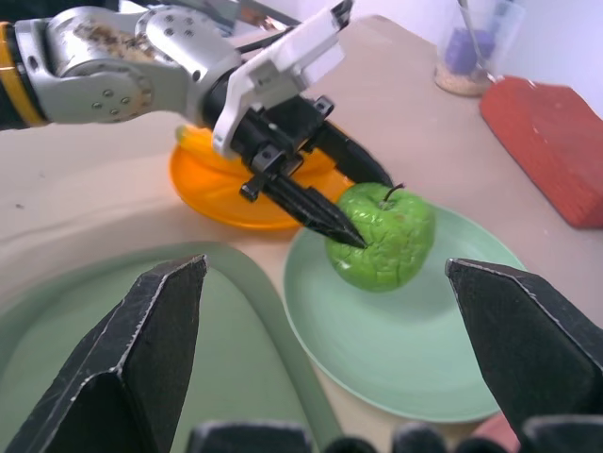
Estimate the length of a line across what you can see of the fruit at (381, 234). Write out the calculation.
Physical size ≈ 7.3 cm
Edge pixels: (366, 290), (395, 188)
Size in pixels = √((395 - 366)² + (290 - 188)²) = 106 px
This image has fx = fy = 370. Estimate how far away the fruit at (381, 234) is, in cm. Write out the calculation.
Distance = focal length · physical size / size in pixels = 370 · 7.3 / 106 = 25.5 cm
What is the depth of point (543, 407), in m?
0.068
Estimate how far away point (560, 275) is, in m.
0.324
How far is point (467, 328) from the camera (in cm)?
9.3
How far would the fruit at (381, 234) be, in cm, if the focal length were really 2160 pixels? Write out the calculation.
Distance = focal length · physical size / size in pixels = 2160 · 7.3 / 106 = 148.8 cm
